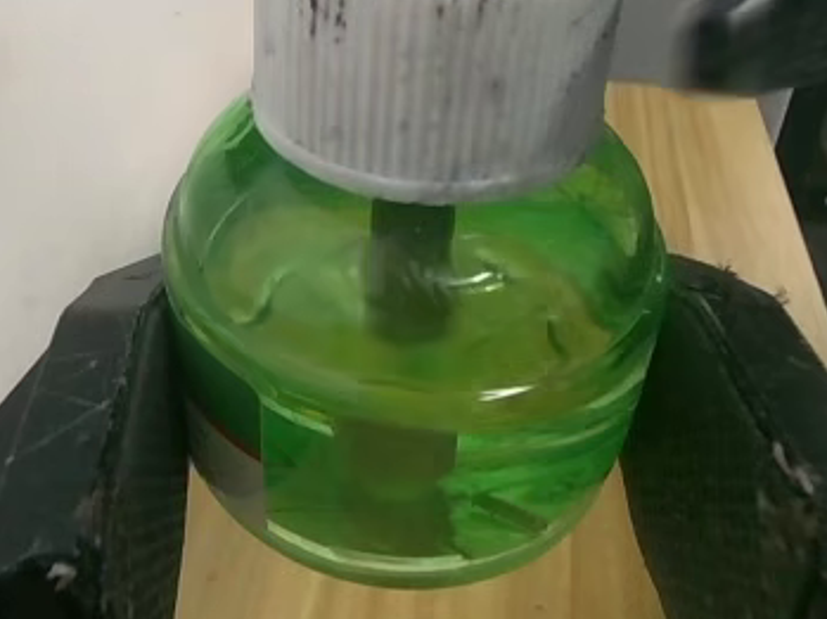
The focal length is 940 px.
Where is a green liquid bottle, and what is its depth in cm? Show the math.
Location: (411, 378)
Opposite edges: (178, 332), (645, 368)
Size in pixels = sqrt((645 - 178)^2 + (368 - 332)^2) = 468 px
True size ≈ 3.7 cm
Distance = focal length * true size / size in pixels = 940 * 3.7 / 468 = 7.4 cm
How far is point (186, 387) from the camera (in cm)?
7.8
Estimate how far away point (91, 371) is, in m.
0.071
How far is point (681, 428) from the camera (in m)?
0.075
